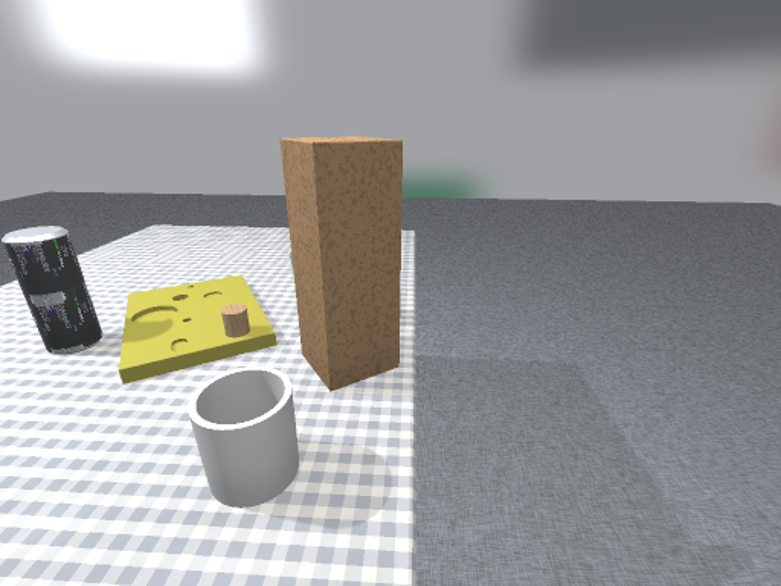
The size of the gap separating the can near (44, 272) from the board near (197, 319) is 25mm.
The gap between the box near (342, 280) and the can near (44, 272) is 241mm.
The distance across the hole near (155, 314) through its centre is 51mm.
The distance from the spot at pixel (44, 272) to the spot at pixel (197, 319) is 150mm.
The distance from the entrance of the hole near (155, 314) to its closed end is 7mm.
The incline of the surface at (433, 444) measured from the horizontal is 0 deg.
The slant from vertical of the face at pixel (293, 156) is 0 deg.
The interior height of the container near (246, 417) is 66mm.
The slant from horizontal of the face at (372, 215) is 90 deg.
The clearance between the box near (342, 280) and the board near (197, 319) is 39mm.
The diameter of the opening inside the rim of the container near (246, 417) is 57mm.
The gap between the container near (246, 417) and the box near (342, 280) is 67mm.
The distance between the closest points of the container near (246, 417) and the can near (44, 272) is 258mm.
